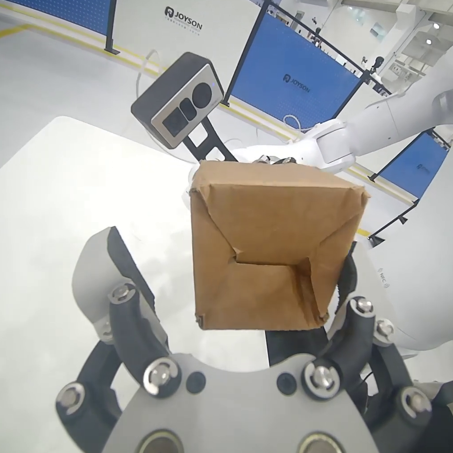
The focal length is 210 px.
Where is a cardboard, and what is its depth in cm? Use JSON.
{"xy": [274, 231], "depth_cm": 10.2}
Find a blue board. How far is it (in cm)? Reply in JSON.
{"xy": [286, 76], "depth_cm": 258.6}
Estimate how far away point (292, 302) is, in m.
0.12
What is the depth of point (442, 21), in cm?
310.6
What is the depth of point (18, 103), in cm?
127.6
